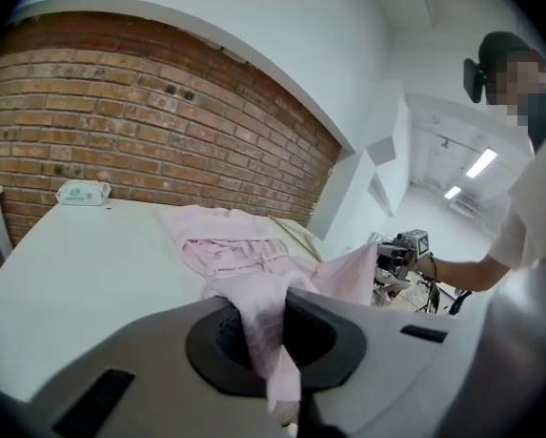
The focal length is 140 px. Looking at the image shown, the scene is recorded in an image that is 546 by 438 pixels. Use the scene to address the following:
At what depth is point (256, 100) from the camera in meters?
0.533

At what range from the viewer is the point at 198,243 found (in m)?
0.362

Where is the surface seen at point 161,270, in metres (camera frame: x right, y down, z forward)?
(-0.234, 0.110, 0.248)

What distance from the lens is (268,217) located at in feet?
2.857

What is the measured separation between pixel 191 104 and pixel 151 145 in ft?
0.691

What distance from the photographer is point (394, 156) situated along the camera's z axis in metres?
0.976

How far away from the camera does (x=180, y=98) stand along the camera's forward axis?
1.214ft

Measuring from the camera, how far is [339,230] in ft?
3.982

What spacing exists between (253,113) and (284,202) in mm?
554

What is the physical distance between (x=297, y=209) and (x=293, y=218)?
0.232ft

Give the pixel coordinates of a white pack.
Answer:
(83, 194)

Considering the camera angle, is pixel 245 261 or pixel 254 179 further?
pixel 254 179

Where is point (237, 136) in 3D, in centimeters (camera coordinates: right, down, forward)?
(-15.3, -36.1, 57.3)

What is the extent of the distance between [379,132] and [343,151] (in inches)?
12.22

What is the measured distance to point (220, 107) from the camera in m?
0.468

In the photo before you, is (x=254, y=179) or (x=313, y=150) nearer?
(x=254, y=179)

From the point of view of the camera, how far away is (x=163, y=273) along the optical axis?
0.802 ft

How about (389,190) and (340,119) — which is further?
(389,190)
